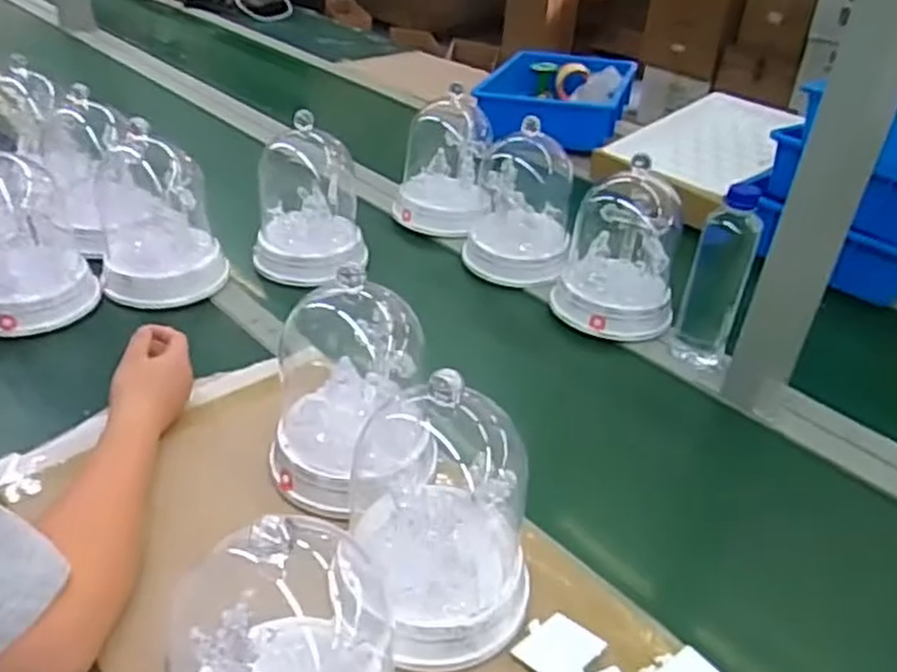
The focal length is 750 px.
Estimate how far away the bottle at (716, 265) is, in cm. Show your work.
Opposite edges: (747, 182), (691, 364)
Real size ~ 21.7 cm
Size in pixels = sqrt((747 - 691)**2 + (364 - 182)**2) = 190 px
Depth = focal length * real size / size in pixels = 750 * 21.7 / 190 = 85.7 cm
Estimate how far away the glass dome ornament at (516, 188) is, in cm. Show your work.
Opposite edges: (538, 118), (492, 283)
Real size ~ 23.1 cm
Size in pixels = sqrt((538 - 492)**2 + (283 - 118)**2) = 171 px
Depth = focal length * real size / size in pixels = 750 * 23.1 / 171 = 101.3 cm
